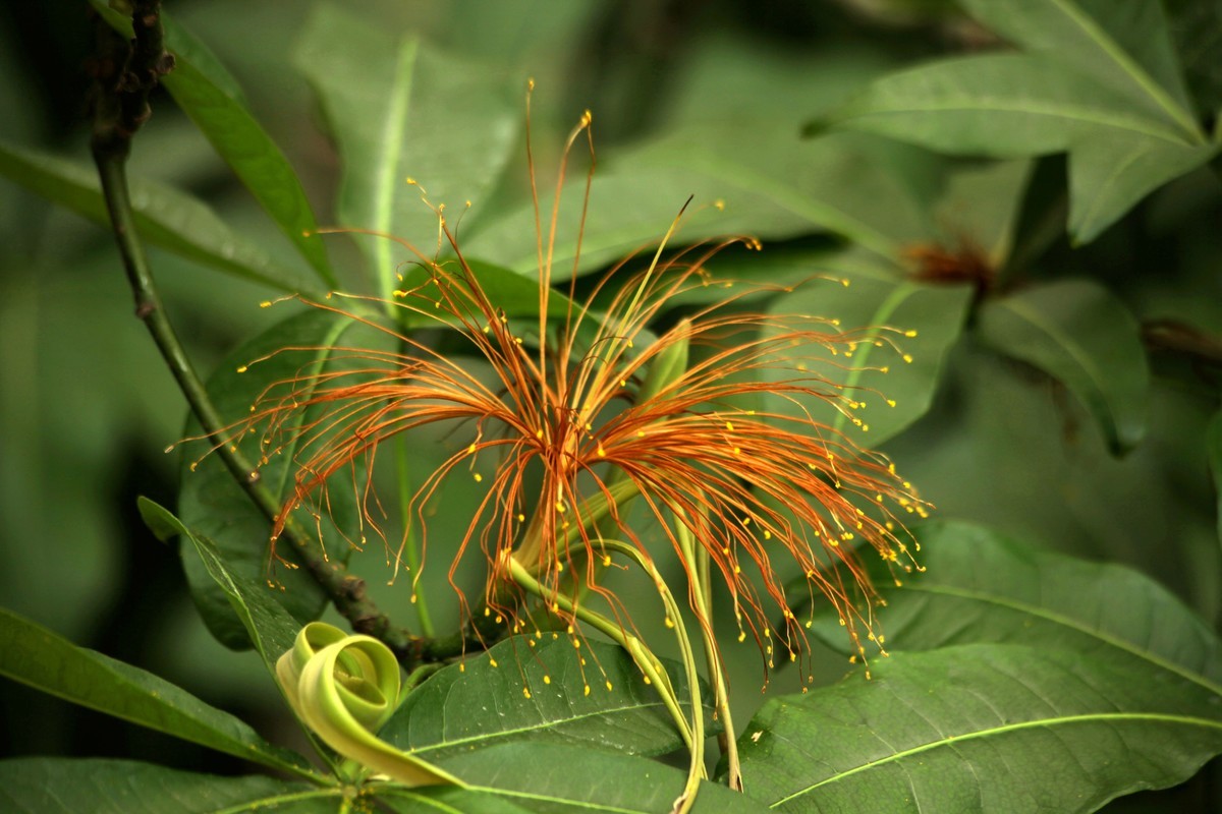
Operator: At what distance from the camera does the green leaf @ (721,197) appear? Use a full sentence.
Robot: The green leaf @ (721,197) sits 0.339 meters from the camera.
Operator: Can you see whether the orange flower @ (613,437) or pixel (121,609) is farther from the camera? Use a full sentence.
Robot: Between the orange flower @ (613,437) and pixel (121,609), the object deeper in the scene is pixel (121,609).
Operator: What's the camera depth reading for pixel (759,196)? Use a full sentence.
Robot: The range from the camera to pixel (759,196) is 0.345 meters.
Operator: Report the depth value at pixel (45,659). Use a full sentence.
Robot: In this image, the depth of pixel (45,659) is roughly 0.212 meters.
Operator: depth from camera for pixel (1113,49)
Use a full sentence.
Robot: The distance from the camera to pixel (1113,49) is 0.338 meters.
